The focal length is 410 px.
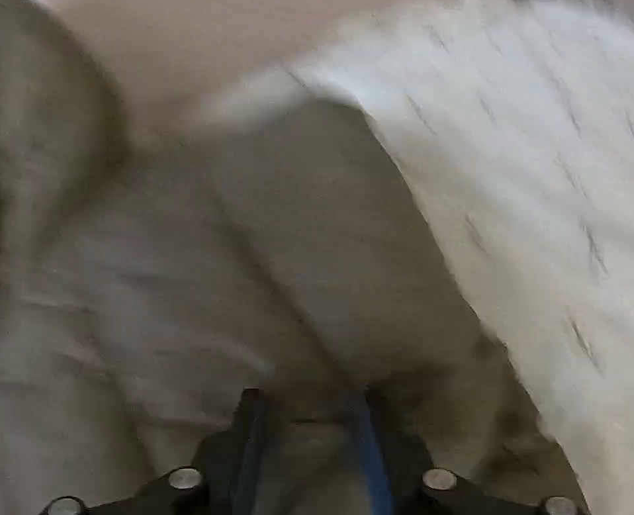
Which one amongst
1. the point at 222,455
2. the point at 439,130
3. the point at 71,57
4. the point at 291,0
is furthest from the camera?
the point at 291,0

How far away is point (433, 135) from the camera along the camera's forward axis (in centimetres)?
18.9

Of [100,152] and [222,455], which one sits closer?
[222,455]

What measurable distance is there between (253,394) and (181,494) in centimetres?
4.4

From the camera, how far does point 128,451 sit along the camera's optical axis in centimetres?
12.4

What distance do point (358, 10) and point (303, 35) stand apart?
5.3 centimetres

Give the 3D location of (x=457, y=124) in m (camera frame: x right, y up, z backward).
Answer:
(0.070, 0.067, -0.189)

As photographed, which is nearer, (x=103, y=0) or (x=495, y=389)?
(x=495, y=389)

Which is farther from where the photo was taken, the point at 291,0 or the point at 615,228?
the point at 291,0

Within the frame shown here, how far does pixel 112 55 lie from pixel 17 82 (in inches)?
3.54

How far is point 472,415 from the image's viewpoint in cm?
10.9

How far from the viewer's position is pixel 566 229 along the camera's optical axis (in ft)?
0.445

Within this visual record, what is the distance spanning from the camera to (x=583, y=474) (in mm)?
87

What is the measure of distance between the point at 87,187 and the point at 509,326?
28.8cm

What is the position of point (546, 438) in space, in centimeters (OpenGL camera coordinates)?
(6.8, -5.1, -9.8)

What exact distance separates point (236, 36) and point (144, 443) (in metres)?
0.311

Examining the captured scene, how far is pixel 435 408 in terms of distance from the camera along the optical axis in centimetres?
11.2

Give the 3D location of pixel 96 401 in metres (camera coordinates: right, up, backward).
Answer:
(-0.088, -0.056, -0.138)

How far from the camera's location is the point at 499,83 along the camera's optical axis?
0.200 metres

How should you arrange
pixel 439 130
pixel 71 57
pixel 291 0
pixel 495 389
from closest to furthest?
1. pixel 495 389
2. pixel 439 130
3. pixel 71 57
4. pixel 291 0

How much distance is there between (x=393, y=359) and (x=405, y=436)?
0.037 m

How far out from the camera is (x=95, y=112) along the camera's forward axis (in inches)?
10.93

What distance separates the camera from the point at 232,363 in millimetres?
132
